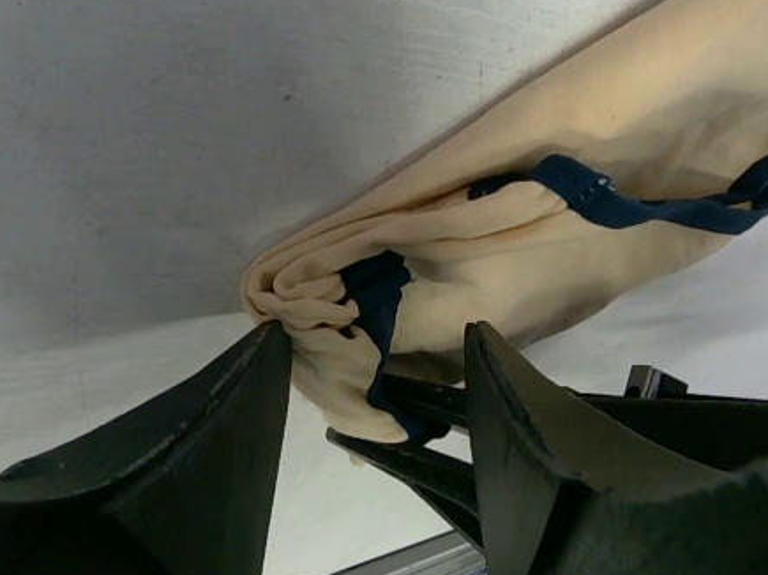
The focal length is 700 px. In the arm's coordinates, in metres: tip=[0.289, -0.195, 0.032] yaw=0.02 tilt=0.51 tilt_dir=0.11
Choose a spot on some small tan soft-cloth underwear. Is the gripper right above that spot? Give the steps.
Small tan soft-cloth underwear: pixel (553, 205)
Where the gripper would land: (377, 330)
Error right in the image ≈ 0.040 m
Error up in the image ≈ 0.022 m
Image right, in the arm's axes = (cos(yaw), sin(yaw)) = (cos(0.02), sin(0.02)) = (1.000, 0.020)
Image up, in the arm's axes = (-sin(yaw), cos(yaw)) = (-0.020, 1.000)
Move = error right × image right + error up × image up = 0.040 × (1.000, 0.020) + 0.022 × (-0.020, 1.000) = (0.040, 0.023) m
Target = tip + move = (0.289, -0.195) + (0.040, 0.023) = (0.329, -0.172) m
Length of the move = √(0.040² + 0.023²) = 0.046 m
Lined up (within 0.02 m)? 0.046 ≥ 0.02, so no
